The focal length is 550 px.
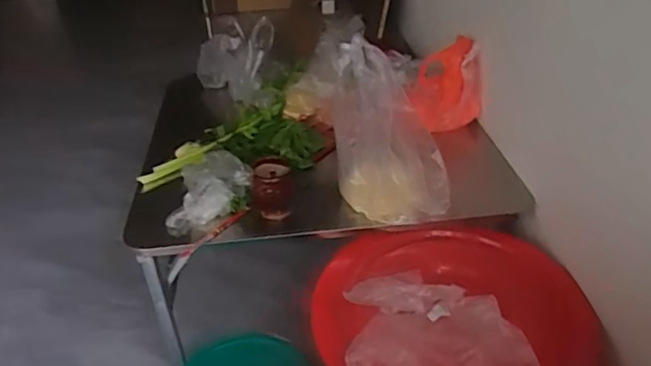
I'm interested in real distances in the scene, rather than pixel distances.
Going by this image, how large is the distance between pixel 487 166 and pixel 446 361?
762mm

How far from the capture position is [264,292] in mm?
1648

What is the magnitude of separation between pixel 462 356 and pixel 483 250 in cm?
32.6

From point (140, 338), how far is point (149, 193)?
0.517 metres

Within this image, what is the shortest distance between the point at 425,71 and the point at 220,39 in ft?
1.950

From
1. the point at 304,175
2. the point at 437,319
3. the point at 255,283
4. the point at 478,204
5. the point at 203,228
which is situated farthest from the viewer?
the point at 255,283

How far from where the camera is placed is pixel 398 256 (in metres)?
1.136

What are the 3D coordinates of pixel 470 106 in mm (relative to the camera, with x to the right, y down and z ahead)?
(362, -190, 1372)

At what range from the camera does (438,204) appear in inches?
42.42

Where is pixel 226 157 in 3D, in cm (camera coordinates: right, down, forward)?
(-21.1, -5.4, 116.6)

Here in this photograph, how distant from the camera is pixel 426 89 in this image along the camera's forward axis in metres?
1.389

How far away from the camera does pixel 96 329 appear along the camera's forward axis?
1586mm

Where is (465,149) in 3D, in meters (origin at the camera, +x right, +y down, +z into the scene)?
(0.364, -0.086, 1.431)

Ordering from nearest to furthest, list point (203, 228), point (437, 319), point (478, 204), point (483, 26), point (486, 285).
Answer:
point (437, 319)
point (486, 285)
point (203, 228)
point (478, 204)
point (483, 26)

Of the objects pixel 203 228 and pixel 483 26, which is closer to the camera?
pixel 203 228

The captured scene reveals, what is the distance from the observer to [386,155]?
1.045 m

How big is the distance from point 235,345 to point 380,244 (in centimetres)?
35.9

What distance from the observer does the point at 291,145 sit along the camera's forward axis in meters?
1.329

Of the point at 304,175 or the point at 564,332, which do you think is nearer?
the point at 564,332

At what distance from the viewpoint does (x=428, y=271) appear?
3.546ft

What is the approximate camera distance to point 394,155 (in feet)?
3.506

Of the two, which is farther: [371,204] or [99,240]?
[99,240]

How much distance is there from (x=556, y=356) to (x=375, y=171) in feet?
1.560
